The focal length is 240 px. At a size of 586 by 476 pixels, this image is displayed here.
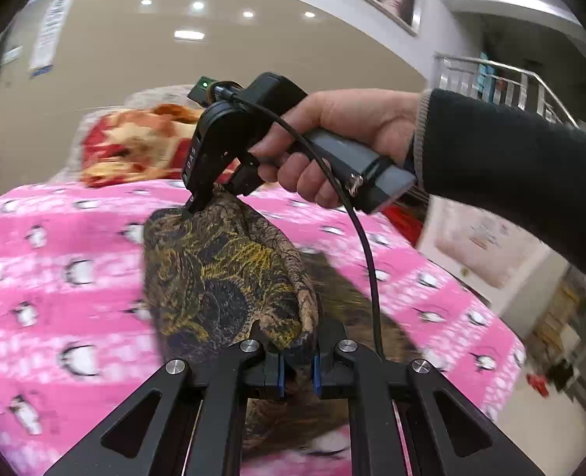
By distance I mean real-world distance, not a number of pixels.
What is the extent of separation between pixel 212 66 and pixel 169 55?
0.254 meters

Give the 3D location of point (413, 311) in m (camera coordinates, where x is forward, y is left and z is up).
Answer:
(0.367, -0.209, -0.126)

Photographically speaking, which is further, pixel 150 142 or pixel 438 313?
pixel 150 142

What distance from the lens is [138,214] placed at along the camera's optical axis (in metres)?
0.343

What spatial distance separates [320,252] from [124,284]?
340mm

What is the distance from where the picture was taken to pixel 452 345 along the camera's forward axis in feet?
0.971

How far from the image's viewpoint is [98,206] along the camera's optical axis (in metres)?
0.306

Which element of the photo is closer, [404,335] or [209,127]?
[209,127]

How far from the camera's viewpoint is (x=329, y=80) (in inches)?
53.80

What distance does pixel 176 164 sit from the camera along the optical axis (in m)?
0.722

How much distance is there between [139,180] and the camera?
46.0 centimetres

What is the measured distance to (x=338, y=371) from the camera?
70mm

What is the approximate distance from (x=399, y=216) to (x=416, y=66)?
195.3cm

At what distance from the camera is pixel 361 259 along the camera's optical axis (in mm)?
471

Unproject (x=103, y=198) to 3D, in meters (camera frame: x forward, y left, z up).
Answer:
(0.336, 0.349, 0.075)

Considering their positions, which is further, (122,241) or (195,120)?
(195,120)

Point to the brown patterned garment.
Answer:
(220, 276)

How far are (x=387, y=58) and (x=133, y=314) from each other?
221.1 cm
